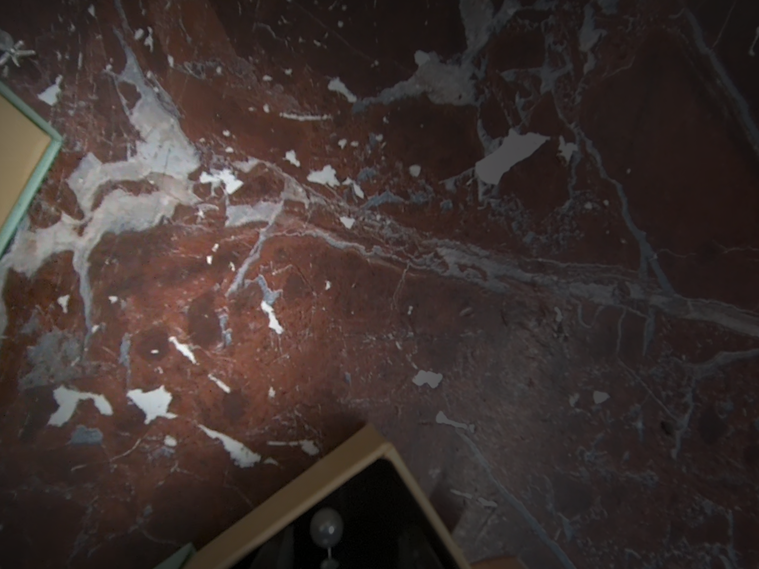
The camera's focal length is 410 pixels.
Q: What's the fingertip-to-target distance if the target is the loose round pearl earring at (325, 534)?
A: 0.6 cm
